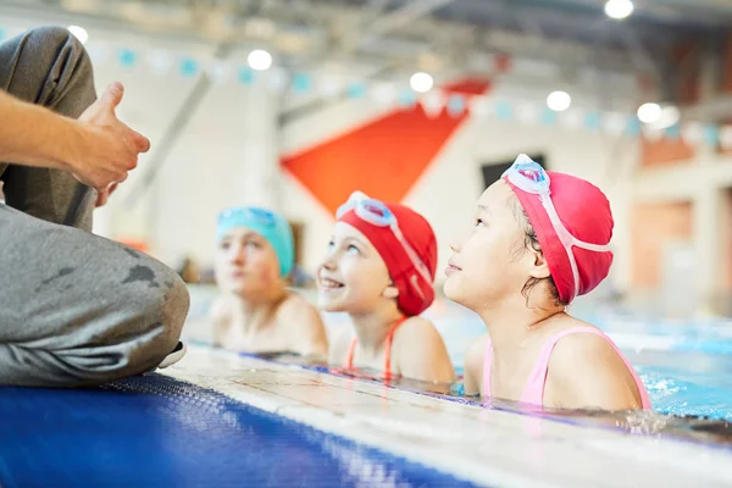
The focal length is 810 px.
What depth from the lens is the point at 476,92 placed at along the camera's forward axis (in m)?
15.6

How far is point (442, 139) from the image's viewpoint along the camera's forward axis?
54.0 feet

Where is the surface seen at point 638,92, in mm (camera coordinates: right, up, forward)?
(5633, 3138, 16766)

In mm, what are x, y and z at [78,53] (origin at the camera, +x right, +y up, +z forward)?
(-771, 512, 2178)

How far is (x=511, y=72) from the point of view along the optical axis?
14914mm

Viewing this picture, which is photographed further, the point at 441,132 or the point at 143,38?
the point at 441,132

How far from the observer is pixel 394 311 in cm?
345

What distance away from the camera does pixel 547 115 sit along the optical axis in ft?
38.7

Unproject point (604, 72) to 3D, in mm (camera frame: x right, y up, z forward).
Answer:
(4753, 3416, 16172)

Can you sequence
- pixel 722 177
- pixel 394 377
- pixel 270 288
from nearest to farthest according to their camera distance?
pixel 394 377, pixel 270 288, pixel 722 177

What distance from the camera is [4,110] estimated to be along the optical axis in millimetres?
1571

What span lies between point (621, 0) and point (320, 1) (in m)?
6.23

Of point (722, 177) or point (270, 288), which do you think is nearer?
point (270, 288)

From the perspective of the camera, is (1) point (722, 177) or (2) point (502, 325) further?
(1) point (722, 177)

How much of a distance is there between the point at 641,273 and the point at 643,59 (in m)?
4.53

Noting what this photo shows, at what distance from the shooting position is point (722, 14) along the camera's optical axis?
46.6ft

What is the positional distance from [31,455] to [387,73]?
551 inches

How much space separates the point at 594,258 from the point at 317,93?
14166mm

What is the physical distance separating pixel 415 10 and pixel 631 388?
37.2ft

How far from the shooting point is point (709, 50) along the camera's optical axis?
1571cm

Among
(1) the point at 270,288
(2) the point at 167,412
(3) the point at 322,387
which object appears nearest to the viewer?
(2) the point at 167,412

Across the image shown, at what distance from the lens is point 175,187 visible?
1568 cm

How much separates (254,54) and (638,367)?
629cm
